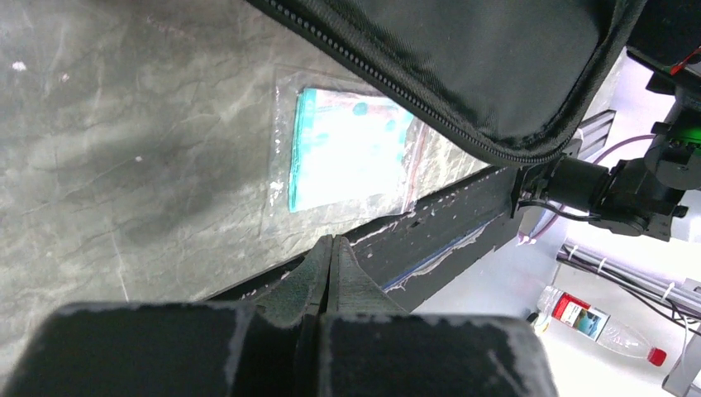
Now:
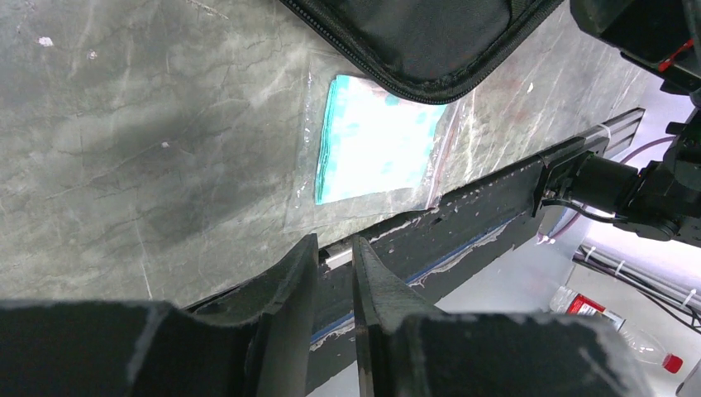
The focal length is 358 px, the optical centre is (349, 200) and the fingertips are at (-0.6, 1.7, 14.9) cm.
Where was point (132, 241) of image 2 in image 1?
[109, 253]
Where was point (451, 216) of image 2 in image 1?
[429, 219]
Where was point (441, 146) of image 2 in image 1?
[413, 152]
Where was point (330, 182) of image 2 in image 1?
[302, 190]
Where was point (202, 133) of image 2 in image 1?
[174, 147]
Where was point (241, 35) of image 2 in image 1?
[209, 54]
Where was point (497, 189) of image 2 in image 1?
[473, 192]
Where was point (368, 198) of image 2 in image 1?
[342, 205]
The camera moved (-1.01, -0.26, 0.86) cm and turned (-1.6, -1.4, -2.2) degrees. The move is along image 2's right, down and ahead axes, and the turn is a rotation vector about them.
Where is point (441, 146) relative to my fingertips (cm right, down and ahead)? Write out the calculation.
In image 1: (413, 152)
Lens distortion: small
Without the rotation = (413, 152) rotated by (1.6, 1.4, 2.2) degrees = (424, 144)
Parallax in x = 424 − 441 = -17 px
Pixels from centre = 424 − 349 = 75 px
Depth = (focal length × move right − pixels from centre × move ahead) / parallax = (358 × (-1.01) − 75 × 0.86) / (-17) = (-361.58 − 64.5) / (-17) = -426.08 / (-17) = 25.1 cm
Right of the camera = (x − centre x) × depth / focal length = (441 − 349) × 25.1 / 358 = 6.5 cm
Down from the camera = (y − centre y) × depth / focal length = (146 − 200) × 25.1 / 358 = -3.8 cm
From the fingertips = (right, down, depth) − fingertips = (6.5, -3.8, 25.1) − (-0.6, 1.7, 14.9) = (7.1, -5.5, 10.2) cm
Is that point where the fingertips would close? no
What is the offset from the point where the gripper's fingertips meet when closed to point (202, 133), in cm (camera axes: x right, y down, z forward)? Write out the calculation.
In image 1: (174, 147)
Lens distortion: small
Without the rotation = (174, 147) rotated by (1.6, 1.4, 2.2) degrees = (186, 131)
Parallax in x = 186 − 202 = -16 px
Pixels from centre = 186 − 349 = -163 px
Depth = (focal length × move right − pixels from centre × move ahead) / parallax = (358 × (-1.01) − (-163) × 0.86) / (-16) = (-361.58 − (-140.18)) / (-16) = -221.4 / (-16) = 13.8 cm
Right of the camera = (x − centre x) × depth / focal length = (202 − 349) × 13.8 / 358 = -5.7 cm
Down from the camera = (y − centre y) × depth / focal length = (133 − 200) × 13.8 / 358 = -2.6 cm
From the fingertips = (right, down, depth) − fingertips = (-5.7, -2.6, 13.8) − (-0.6, 1.7, 14.9) = (-5.1, -4.3, -1.1) cm
Is that point where the fingertips would close? no
